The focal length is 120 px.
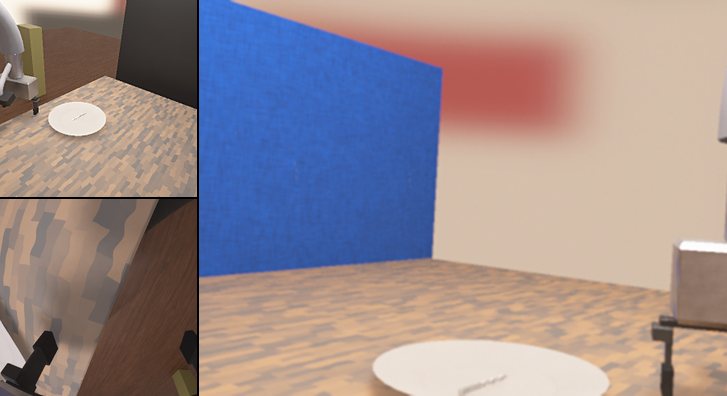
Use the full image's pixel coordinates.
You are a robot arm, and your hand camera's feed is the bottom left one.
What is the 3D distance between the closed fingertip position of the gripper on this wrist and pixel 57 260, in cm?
7.8

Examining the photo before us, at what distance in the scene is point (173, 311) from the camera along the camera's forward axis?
2.852 feet

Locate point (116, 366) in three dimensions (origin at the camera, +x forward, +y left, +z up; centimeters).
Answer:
(117.6, -16.7, -75.6)

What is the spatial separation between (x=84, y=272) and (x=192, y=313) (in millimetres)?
1145

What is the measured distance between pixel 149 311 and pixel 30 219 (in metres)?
0.964

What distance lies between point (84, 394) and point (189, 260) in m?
2.226

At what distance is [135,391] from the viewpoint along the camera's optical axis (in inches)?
53.33

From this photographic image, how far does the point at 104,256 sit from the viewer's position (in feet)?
0.248

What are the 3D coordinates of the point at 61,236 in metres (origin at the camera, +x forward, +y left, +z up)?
(0.075, 0.027, 0.041)

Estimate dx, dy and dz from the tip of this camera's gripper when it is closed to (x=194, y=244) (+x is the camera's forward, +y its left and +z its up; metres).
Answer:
(0.571, -0.692, 0.452)

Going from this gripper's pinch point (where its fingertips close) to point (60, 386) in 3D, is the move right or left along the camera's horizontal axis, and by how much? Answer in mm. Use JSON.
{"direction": "left", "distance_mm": 79}

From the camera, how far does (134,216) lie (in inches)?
2.50

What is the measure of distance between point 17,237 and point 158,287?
0.909m

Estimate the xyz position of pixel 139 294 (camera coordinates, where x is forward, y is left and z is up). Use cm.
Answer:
(87.2, -30.2, 1.9)

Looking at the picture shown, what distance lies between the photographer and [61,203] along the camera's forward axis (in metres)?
0.067

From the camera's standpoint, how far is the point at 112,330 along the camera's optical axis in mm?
1012

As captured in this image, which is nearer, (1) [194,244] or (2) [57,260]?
(2) [57,260]

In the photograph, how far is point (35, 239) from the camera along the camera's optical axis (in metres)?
0.078

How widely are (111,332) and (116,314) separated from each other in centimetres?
19.0

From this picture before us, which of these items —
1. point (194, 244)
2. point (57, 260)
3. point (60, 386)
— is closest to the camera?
point (57, 260)

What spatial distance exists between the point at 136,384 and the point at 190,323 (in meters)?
1.063

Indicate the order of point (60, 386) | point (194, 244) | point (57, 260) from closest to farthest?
1. point (57, 260)
2. point (60, 386)
3. point (194, 244)

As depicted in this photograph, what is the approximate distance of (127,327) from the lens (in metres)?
0.981

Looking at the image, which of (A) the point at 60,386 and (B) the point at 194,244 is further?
(B) the point at 194,244

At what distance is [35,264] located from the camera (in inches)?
3.34
